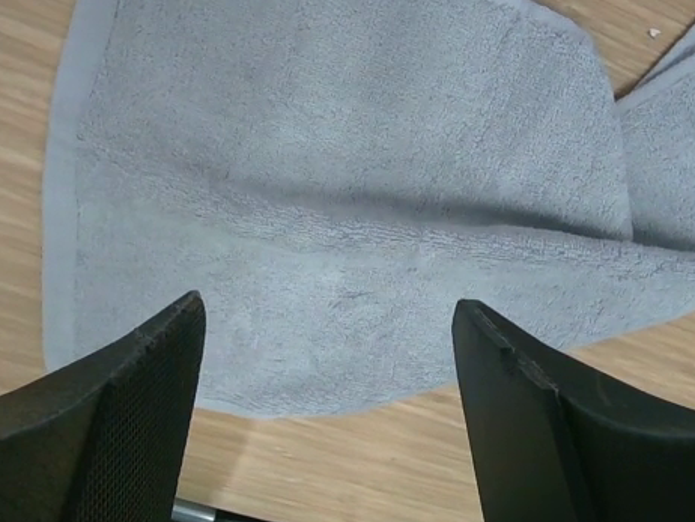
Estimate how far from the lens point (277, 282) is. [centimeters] 27.9 cm.
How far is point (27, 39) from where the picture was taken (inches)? 9.0 in.
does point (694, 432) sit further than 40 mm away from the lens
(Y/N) Y.
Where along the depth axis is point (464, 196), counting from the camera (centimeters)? 26.5 cm.
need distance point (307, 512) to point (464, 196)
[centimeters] 20.4 cm.
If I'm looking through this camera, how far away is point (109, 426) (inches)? 3.4 in.
